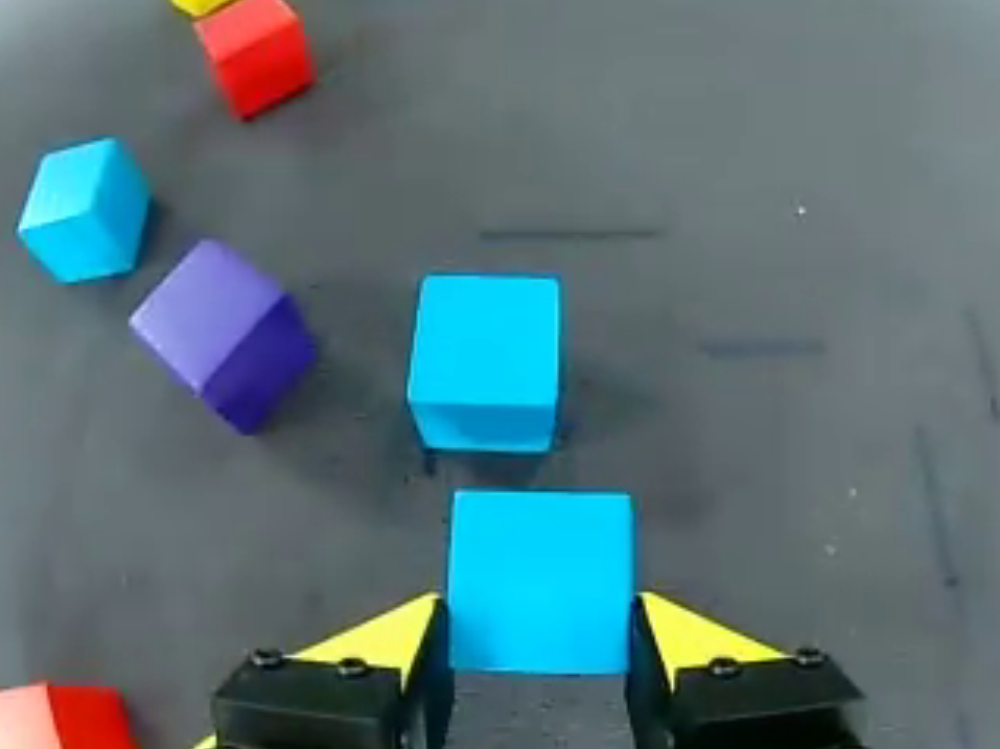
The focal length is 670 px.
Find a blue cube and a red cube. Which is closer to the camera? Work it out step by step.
Blue cube: pixel (537, 581), depth ≈ 10.0 cm
Red cube: pixel (252, 39), depth ≈ 17.7 cm
Depths: 10.0 < 17.7
Closer: blue cube
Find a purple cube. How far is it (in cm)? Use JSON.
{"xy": [217, 321], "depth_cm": 13.3}
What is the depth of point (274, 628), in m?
0.13
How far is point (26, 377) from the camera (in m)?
0.15
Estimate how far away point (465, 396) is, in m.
0.13
